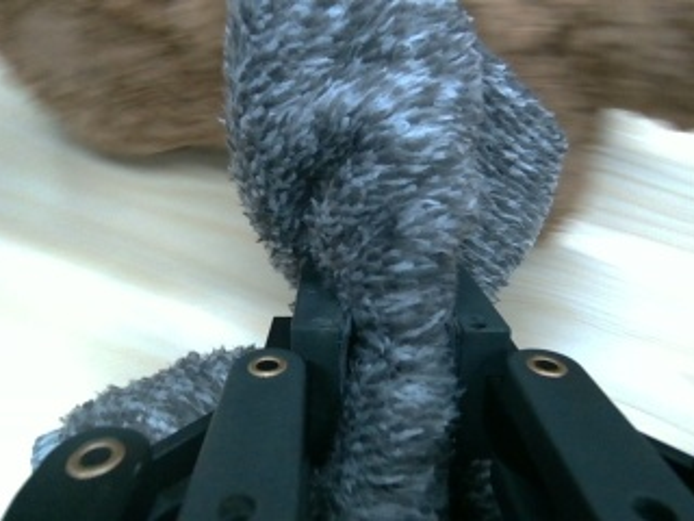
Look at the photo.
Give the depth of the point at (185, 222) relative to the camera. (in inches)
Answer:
The camera is 8.3 inches from the point at (185, 222).
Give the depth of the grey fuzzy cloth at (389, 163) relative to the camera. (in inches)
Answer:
The camera is 2.9 inches from the grey fuzzy cloth at (389, 163).
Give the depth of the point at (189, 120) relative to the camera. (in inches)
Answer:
The camera is 8.0 inches from the point at (189, 120).
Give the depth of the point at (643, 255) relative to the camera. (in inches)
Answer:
The camera is 8.6 inches from the point at (643, 255).
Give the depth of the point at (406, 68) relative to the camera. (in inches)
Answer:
The camera is 3.0 inches from the point at (406, 68).
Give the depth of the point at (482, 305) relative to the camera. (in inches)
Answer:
The camera is 3.2 inches from the point at (482, 305).
